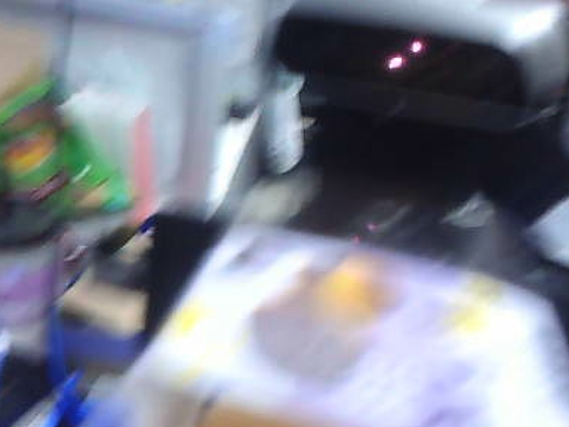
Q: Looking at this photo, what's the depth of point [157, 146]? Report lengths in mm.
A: The camera is 1097 mm from point [157, 146].
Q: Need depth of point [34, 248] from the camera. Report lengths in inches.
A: It's roughly 32.9 in from the lens.
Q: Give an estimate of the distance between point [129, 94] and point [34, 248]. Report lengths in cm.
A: 31.9 cm
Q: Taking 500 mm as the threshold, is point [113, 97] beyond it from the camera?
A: Yes
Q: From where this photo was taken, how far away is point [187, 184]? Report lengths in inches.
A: Depth: 43.7 in.
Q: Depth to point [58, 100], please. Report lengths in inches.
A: The camera is 35.5 in from point [58, 100].
